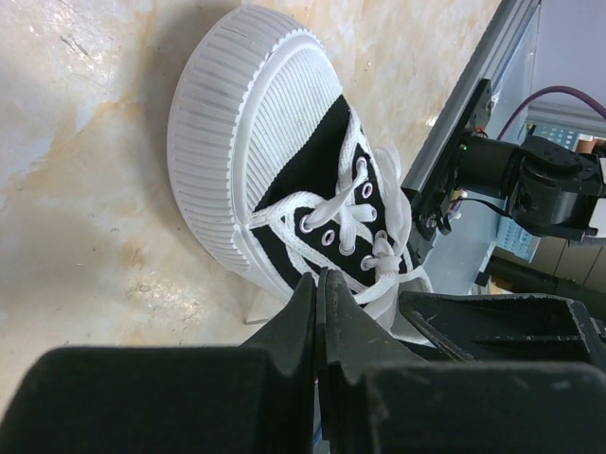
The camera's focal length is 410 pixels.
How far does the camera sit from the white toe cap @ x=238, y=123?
Approx. 14.7cm.
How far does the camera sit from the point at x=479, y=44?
Approx. 46.7cm.
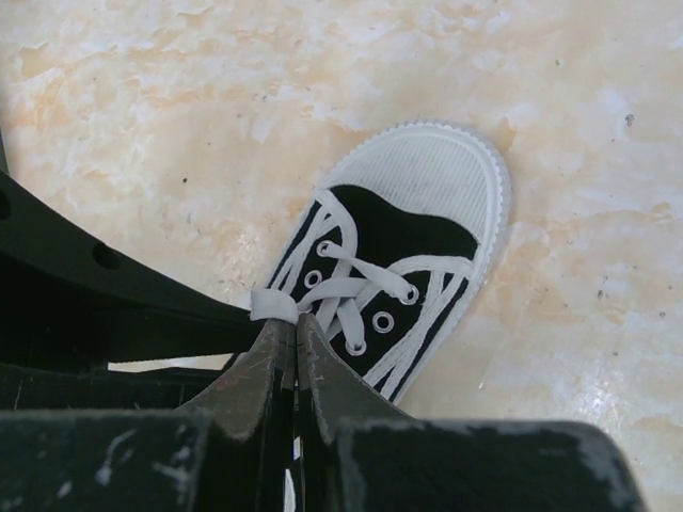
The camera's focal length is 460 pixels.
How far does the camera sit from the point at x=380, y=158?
Approx. 21.3cm.
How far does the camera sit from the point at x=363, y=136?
Approx. 26.1cm.
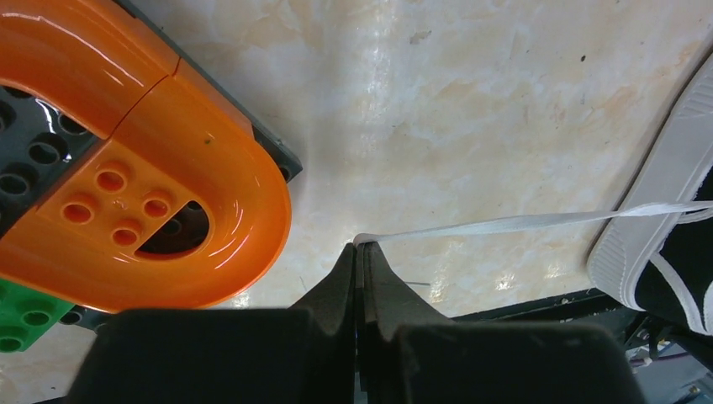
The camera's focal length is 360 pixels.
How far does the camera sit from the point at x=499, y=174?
Approx. 21.8cm.
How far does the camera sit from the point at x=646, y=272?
Approx. 26.1cm.
